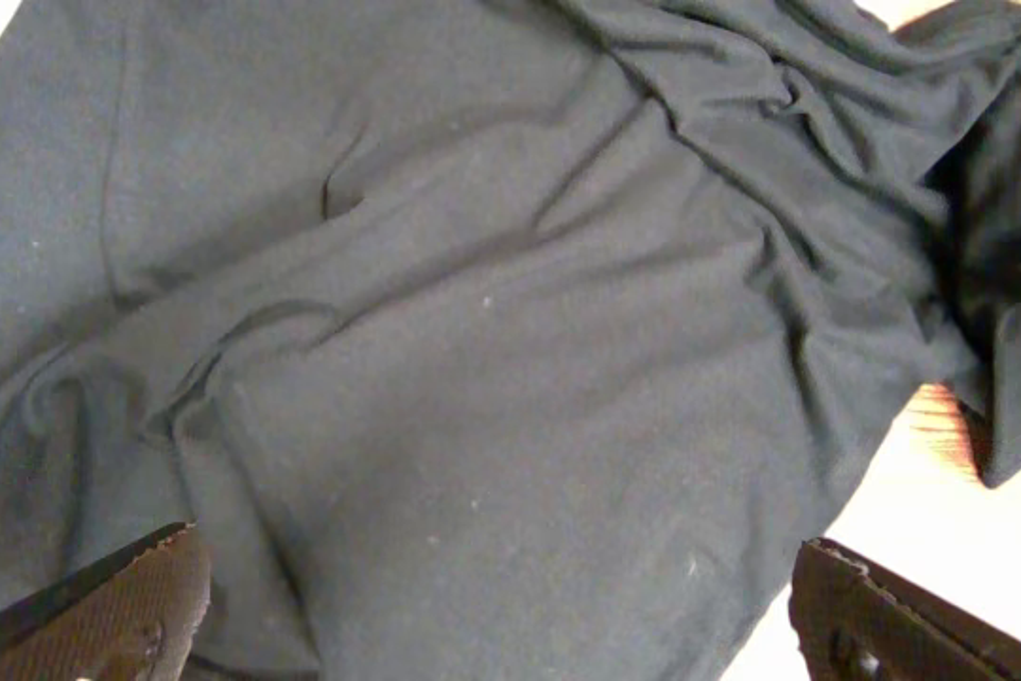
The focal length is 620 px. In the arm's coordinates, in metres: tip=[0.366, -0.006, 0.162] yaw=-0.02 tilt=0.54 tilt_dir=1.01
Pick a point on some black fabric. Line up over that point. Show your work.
Black fabric: at (469, 294)
Spot straight below the gripper: (380, 420)
Error right in the image ≈ 0.038 m
Error up in the image ≈ 0.055 m
Image right, in the arm's axes = (cos(yaw), sin(yaw)) = (cos(-0.02), sin(-0.02)) = (1.000, -0.020)
Image up, in the arm's axes = (-sin(yaw), cos(yaw)) = (0.020, 1.000)
Move = error right × image right + error up × image up = 0.038 × (1.000, -0.020) + 0.055 × (0.020, 1.000) = (0.039, 0.054) m
Target = tip + move = (0.366, -0.006) + (0.039, 0.054) = (0.405, 0.048) m
Length of the move = √(0.039² + 0.054²) = 0.067 m
Already lined up (within 0.02 m)? 0.067 ≥ 0.02, so no
